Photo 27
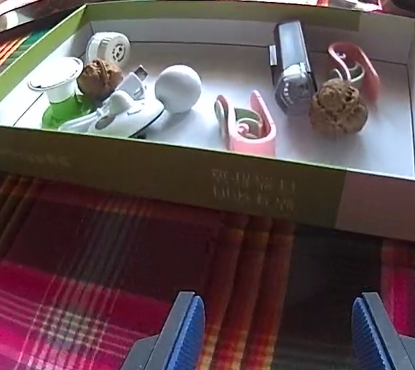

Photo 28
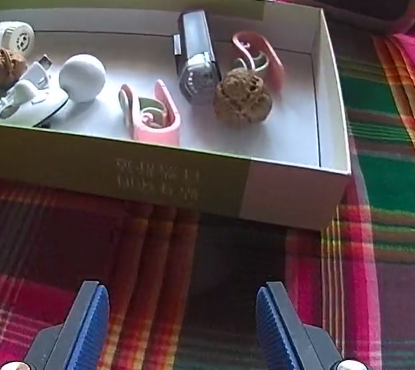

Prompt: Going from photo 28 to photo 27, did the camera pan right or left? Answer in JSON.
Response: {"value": "left"}

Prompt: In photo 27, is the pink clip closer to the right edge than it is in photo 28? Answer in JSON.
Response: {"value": "yes"}

